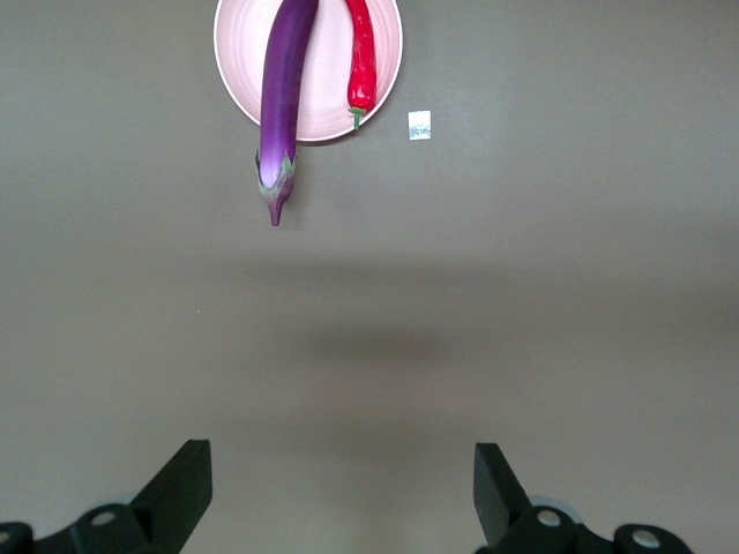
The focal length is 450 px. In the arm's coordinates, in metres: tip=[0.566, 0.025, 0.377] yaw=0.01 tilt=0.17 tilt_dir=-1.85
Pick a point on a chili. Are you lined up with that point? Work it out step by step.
Chili: pixel (364, 59)
Spot straight below the gripper: (379, 254)
Gap right in the image ≈ -0.013 m
Gap up in the image ≈ 0.209 m
Image right, in the arm's axes = (cos(yaw), sin(yaw)) = (cos(0.01), sin(0.01)) = (1.000, 0.010)
Image up, in the arm's axes = (-sin(yaw), cos(yaw)) = (-0.010, 1.000)
Move = gap right × image right + gap up × image up = -0.013 × (1.000, 0.010) + 0.209 × (-0.010, 1.000) = (-0.015, 0.209) m
Goal = tip + move = (0.566, 0.025) + (-0.015, 0.209) = (0.551, 0.234) m
Length of the move = √((-0.015)² + 0.209²) = 0.210 m
Lined up (within 0.02 m)? 0.210 ≥ 0.02, so no
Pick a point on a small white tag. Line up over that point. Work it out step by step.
Small white tag: pixel (418, 126)
Spot straight below the gripper: (379, 254)
Gap right in the image ≈ 0.044 m
Gap up in the image ≈ 0.145 m
Image right, in the arm's axes = (cos(yaw), sin(yaw)) = (cos(0.01), sin(0.01)) = (1.000, 0.010)
Image up, in the arm's axes = (-sin(yaw), cos(yaw)) = (-0.010, 1.000)
Move = gap right × image right + gap up × image up = 0.044 × (1.000, 0.010) + 0.145 × (-0.010, 1.000) = (0.043, 0.145) m
Goal = tip + move = (0.566, 0.025) + (0.043, 0.145) = (0.609, 0.170) m
Length of the move = √(0.043² + 0.145²) = 0.151 m
Lined up before the move (within 0.02 m)? 0.151 ≥ 0.02, so no
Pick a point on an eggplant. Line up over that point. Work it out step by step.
Eggplant: pixel (283, 104)
Spot straight below the gripper: (379, 254)
Gap right in the image ≈ -0.094 m
Gap up in the image ≈ 0.164 m
Image right, in the arm's axes = (cos(yaw), sin(yaw)) = (cos(0.01), sin(0.01)) = (1.000, 0.010)
Image up, in the arm's axes = (-sin(yaw), cos(yaw)) = (-0.010, 1.000)
Move = gap right × image right + gap up × image up = -0.094 × (1.000, 0.010) + 0.164 × (-0.010, 1.000) = (-0.096, 0.163) m
Goal = tip + move = (0.566, 0.025) + (-0.096, 0.163) = (0.470, 0.188) m
Length of the move = √((-0.096)² + 0.163²) = 0.189 m
Lined up before the move (within 0.02 m)? 0.189 ≥ 0.02, so no
